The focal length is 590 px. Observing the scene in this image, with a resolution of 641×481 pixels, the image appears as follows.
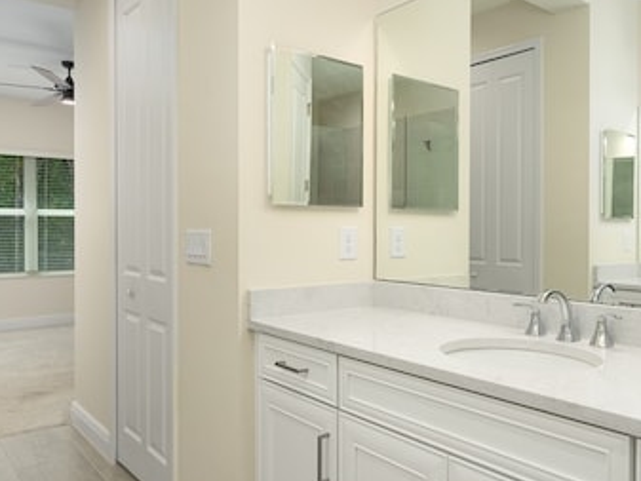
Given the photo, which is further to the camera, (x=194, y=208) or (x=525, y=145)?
(x=194, y=208)

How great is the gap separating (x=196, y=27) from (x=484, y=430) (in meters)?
1.81

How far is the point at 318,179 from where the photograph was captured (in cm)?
215

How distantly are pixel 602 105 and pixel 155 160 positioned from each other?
187cm

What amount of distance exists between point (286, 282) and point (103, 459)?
1.82 m

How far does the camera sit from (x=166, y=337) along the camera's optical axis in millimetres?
2590

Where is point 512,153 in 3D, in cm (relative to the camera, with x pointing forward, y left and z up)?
(188, -65, 29)

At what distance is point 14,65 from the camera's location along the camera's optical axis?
5.92m

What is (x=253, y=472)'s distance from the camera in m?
2.04

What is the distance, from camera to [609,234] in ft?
5.21

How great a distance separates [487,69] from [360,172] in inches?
24.8

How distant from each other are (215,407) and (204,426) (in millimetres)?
139

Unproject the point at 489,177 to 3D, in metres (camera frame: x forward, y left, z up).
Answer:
(1.95, -0.59, 0.22)

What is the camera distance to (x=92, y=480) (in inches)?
119

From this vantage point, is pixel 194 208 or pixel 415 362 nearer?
pixel 415 362

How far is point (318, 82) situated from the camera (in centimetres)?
215

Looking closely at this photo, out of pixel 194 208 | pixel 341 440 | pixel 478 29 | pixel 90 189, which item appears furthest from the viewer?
pixel 90 189

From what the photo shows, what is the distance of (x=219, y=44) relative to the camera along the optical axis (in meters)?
2.12

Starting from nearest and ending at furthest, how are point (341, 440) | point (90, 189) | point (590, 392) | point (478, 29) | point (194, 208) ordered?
1. point (590, 392)
2. point (341, 440)
3. point (478, 29)
4. point (194, 208)
5. point (90, 189)

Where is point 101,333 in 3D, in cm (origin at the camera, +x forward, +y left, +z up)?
(342, 115, -50)

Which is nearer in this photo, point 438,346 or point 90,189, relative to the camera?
point 438,346

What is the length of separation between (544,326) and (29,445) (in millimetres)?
3036

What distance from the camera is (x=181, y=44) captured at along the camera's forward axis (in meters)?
2.40
